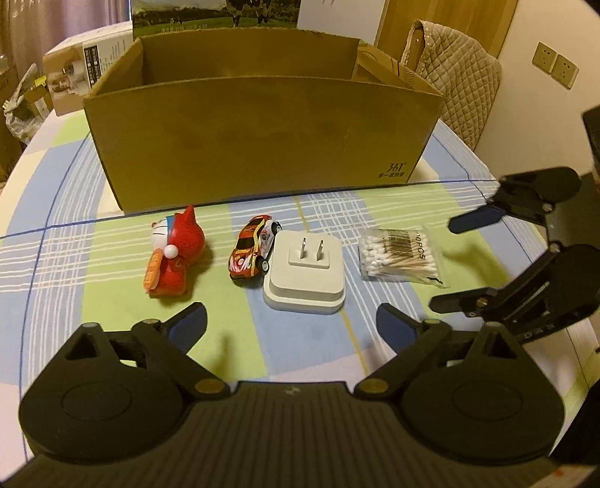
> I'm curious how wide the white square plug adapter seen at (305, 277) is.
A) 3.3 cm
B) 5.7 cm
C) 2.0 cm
B
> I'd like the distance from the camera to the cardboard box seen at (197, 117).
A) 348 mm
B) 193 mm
B
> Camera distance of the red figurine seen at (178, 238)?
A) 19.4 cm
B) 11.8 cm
A
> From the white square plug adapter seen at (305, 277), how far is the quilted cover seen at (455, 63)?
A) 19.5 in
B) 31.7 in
B
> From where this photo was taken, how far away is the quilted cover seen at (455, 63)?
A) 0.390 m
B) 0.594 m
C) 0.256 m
B
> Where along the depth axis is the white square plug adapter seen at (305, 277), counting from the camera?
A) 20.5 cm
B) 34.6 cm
A
